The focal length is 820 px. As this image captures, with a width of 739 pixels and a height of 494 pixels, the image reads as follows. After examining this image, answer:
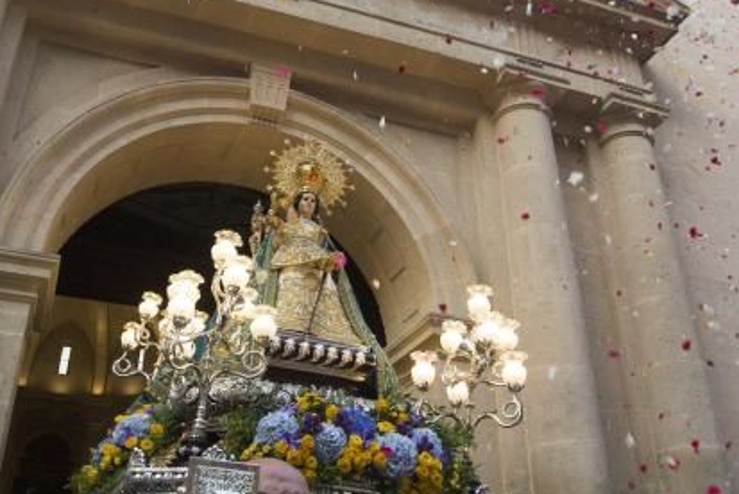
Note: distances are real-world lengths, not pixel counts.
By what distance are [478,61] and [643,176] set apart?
1864mm

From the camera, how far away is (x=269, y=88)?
22.7ft

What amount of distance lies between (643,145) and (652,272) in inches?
52.0

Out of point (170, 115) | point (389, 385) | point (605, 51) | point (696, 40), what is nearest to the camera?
point (389, 385)

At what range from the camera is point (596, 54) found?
26.4ft

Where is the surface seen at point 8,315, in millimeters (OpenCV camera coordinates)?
(-2368, 440, 5342)

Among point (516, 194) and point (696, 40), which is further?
point (696, 40)

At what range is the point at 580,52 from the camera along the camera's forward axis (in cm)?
798

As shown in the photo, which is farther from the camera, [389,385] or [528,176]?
[528,176]

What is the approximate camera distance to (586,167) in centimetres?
801

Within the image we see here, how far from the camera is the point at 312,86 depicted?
726cm

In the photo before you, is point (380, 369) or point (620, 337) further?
point (620, 337)

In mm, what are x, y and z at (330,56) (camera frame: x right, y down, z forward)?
(-357, -1705, 7210)

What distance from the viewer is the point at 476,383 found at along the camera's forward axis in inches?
254

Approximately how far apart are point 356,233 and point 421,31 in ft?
6.30

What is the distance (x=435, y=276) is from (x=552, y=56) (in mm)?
2507

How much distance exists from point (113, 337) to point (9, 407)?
835cm

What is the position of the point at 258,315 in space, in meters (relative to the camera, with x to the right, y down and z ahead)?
(-0.66, 0.40, 4.90)

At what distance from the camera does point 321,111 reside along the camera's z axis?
7.10 metres

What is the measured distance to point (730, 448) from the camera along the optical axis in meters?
7.27

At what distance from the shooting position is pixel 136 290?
11191 mm

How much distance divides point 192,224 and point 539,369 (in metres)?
5.05

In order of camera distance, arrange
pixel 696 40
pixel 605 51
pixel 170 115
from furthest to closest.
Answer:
1. pixel 696 40
2. pixel 605 51
3. pixel 170 115
